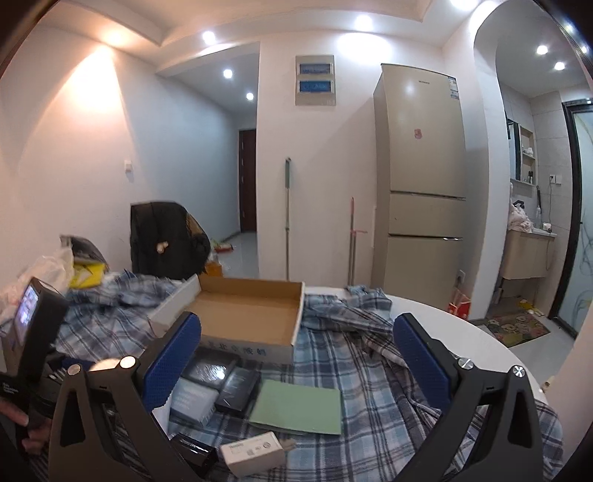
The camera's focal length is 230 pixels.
Question: What depth does the camera see the flat black boxes near column 222, row 378 at?
Answer: The camera's distance to the flat black boxes near column 222, row 378 comes out to 23.5 cm.

Question: Which one is less deep in the scene, the green card near column 297, row 405 or the surface at column 429, row 197?
Answer: Checking the green card near column 297, row 405 against the surface at column 429, row 197, the one with less depth is the green card near column 297, row 405.

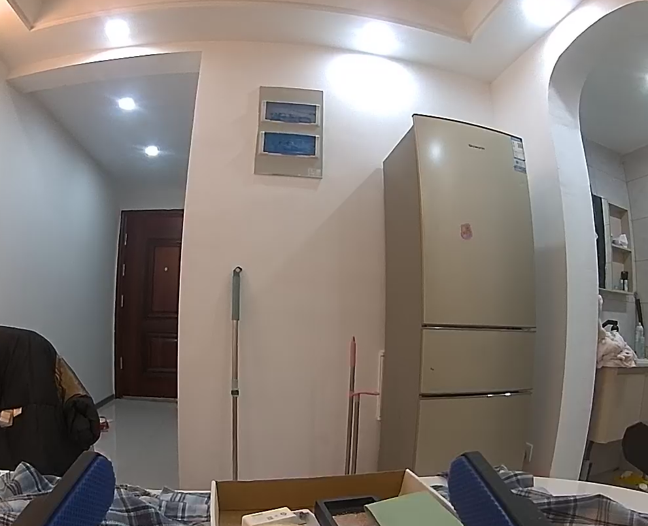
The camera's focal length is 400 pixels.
Question: What depth does the camera see the black tray near column 348, row 521 at?
Answer: The camera's distance to the black tray near column 348, row 521 comes out to 33.8 cm.

Question: Which one is less deep in the scene, the surface at column 569, row 128 or the green card near column 416, row 524?
Answer: Checking the surface at column 569, row 128 against the green card near column 416, row 524, the one with less depth is the green card near column 416, row 524.

